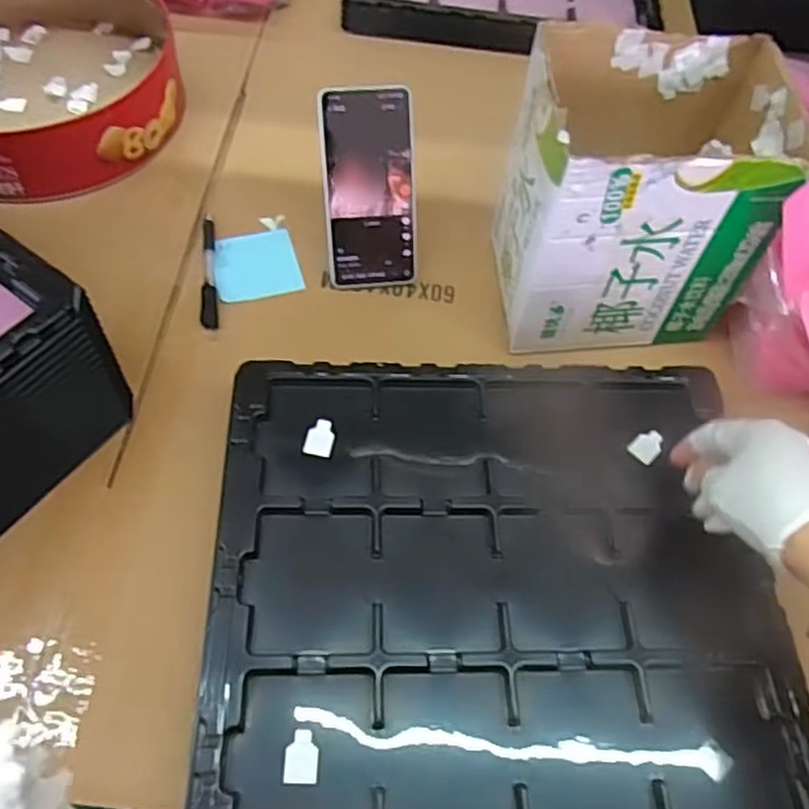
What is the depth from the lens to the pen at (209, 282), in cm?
64.9
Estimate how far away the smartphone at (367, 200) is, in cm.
62.4
